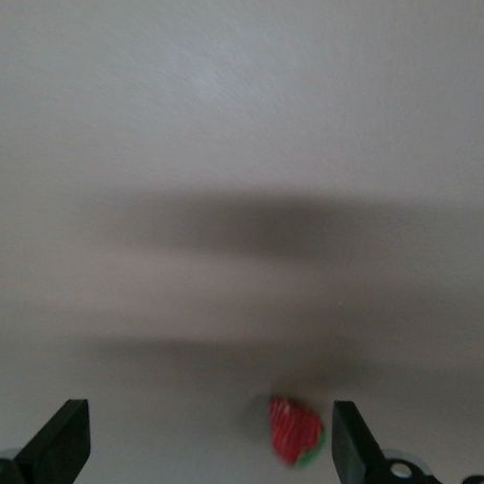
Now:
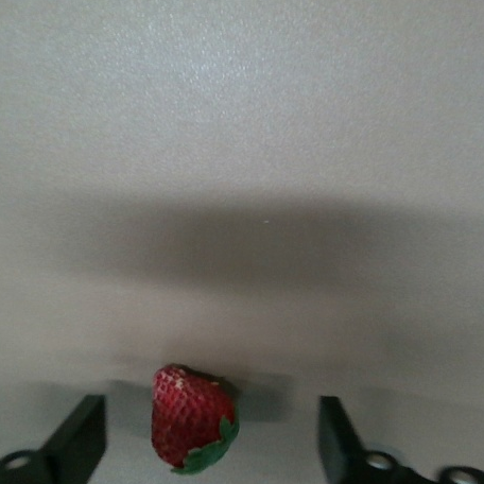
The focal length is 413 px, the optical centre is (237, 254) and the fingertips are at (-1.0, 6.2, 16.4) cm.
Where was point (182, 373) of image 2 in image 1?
[286, 402]
